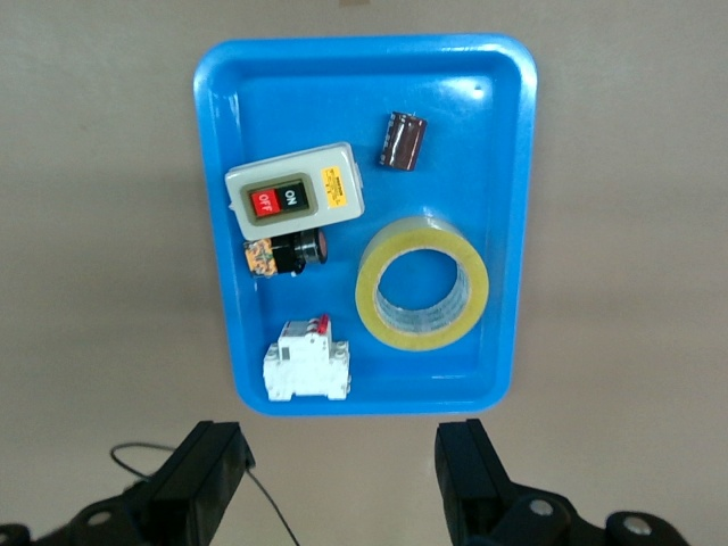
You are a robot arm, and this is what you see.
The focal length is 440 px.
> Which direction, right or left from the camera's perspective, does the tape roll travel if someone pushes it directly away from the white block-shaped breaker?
right
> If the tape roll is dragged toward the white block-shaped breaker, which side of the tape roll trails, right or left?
right
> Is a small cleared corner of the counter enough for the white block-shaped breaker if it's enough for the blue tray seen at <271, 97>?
yes
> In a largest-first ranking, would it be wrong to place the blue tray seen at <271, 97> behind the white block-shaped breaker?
yes
